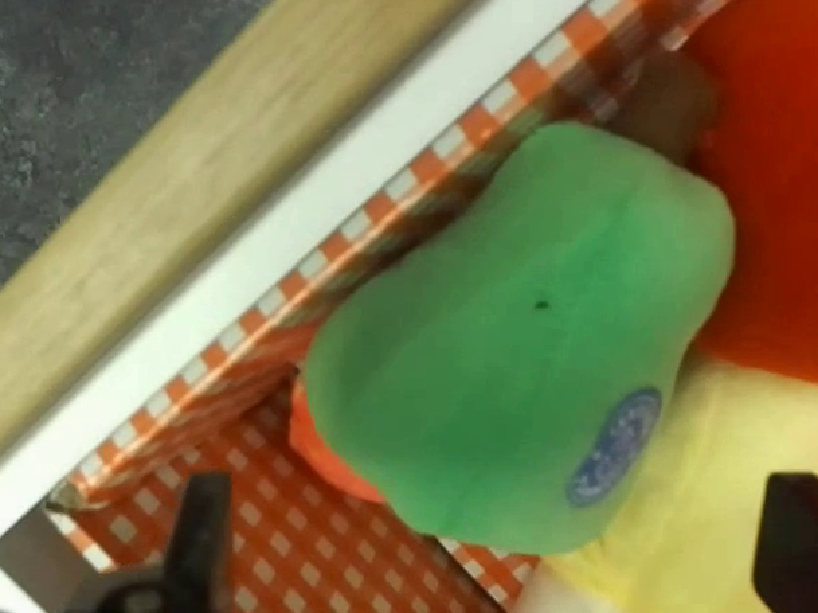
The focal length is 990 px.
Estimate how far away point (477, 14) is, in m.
0.157
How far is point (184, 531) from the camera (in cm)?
13.5
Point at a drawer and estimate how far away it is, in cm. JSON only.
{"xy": [116, 257], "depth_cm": 15.4}
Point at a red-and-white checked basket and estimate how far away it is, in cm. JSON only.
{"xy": [357, 578], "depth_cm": 25.9}
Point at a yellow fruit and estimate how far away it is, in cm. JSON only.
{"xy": [701, 578], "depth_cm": 22.4}
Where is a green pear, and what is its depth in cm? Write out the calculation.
Pixel: (513, 338)
Edges: (414, 529), (612, 134)
Apparent size = sqrt((612 - 414)**2 + (529 - 134)**2) = 442 px
Real size ~ 7.8 cm
Distance from the camera = focal length * real size / apparent size = 990 * 7.8 / 442 = 17.5 cm
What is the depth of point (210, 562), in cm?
12.8
